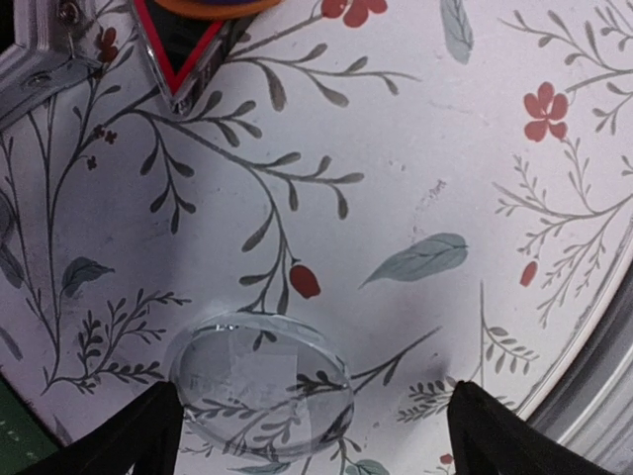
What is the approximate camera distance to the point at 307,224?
0.288ft

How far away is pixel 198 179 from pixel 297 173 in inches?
1.04

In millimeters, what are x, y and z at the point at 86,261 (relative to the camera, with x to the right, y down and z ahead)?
(-74, 9, 93)

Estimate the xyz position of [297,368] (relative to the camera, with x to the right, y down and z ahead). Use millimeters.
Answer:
(-5, 43, 101)

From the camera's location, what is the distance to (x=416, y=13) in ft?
0.24

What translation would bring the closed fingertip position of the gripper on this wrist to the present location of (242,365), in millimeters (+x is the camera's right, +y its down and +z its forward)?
(-23, -9, 7)

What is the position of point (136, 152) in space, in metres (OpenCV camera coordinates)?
(-0.049, -0.022, 0.083)

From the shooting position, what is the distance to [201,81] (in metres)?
0.07

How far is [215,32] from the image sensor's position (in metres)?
0.07

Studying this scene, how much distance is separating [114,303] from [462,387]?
0.11 m

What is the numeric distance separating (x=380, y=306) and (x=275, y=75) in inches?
2.71

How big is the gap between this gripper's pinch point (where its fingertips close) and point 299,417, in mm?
19

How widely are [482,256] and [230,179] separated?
0.241 ft

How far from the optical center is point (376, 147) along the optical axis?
82 mm

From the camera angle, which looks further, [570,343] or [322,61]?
[570,343]

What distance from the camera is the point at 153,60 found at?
0.224ft

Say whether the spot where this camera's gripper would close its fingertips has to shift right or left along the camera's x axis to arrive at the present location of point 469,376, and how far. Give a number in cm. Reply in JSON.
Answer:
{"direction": "right", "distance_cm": 5.4}

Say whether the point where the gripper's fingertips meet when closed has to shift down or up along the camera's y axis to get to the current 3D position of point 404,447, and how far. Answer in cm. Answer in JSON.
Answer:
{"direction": "down", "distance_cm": 3.3}

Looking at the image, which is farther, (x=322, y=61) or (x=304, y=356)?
(x=304, y=356)

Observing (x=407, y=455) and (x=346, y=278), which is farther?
(x=407, y=455)

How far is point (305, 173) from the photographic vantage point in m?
0.08

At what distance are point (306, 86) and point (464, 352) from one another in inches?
3.68

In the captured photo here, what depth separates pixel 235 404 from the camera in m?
0.11

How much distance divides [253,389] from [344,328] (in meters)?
0.04

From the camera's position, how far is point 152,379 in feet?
0.34
